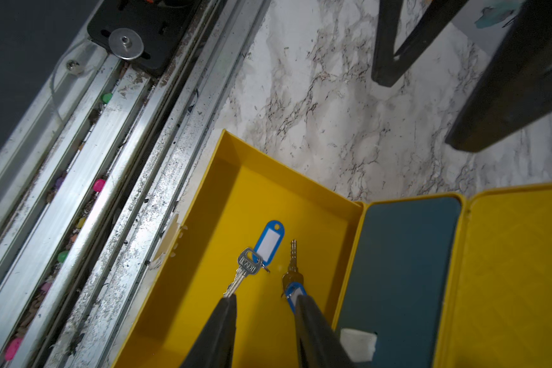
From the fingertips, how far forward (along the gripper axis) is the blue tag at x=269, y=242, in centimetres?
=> ~12.2 centimetres
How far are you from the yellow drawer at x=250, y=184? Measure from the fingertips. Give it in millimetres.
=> ~152 millimetres
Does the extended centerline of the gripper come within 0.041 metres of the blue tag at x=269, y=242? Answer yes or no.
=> No
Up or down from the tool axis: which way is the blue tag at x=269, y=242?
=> Down
